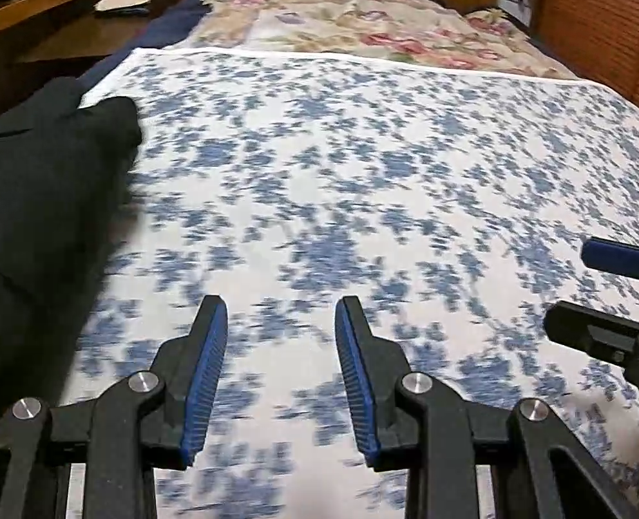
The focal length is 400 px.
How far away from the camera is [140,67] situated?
61.7 cm

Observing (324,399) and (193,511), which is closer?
(193,511)

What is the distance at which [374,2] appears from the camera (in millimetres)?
1301

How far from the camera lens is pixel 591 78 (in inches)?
44.35

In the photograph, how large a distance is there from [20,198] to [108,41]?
1.114 m

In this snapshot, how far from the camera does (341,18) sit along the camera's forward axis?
1108mm

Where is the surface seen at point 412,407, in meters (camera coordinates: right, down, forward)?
(0.020, 0.031, 0.078)

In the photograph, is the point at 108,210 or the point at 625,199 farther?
the point at 625,199

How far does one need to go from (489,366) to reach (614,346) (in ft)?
0.380

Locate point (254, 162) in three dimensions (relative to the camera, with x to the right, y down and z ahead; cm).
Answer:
(-7.0, -10.5, 42.3)

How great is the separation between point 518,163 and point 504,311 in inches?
12.10

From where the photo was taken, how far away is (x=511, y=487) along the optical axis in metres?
0.062

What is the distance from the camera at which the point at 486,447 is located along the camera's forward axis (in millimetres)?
70

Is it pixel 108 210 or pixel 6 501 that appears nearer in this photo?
pixel 6 501

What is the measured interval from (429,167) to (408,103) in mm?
211

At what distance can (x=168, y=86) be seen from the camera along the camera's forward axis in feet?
1.862

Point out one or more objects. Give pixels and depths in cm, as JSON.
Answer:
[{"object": "blue-flowered bedspread", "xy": [356, 178], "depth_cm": 42.0}]

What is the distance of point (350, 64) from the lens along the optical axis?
72.8cm
